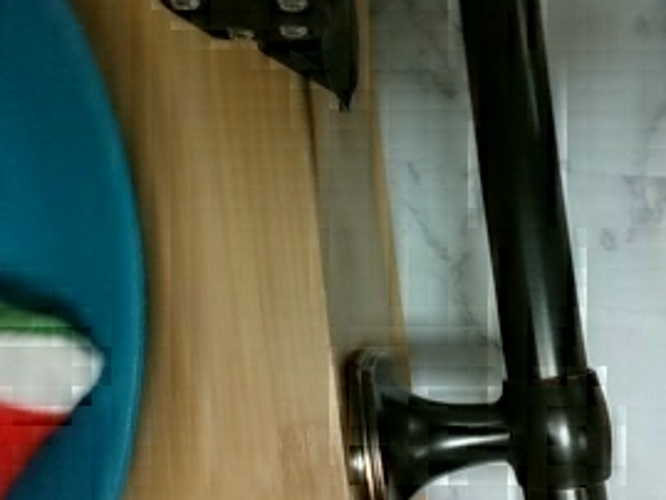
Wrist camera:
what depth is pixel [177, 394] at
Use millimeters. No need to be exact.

172

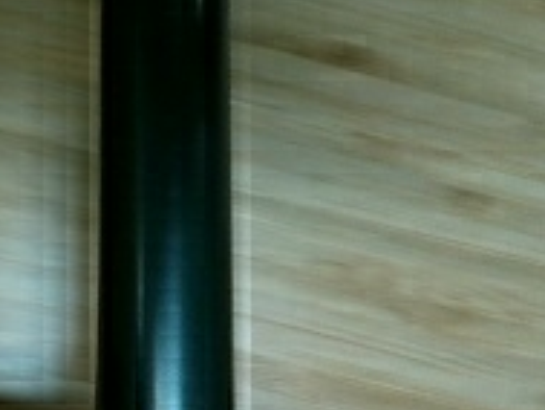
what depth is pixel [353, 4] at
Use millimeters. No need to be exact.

230

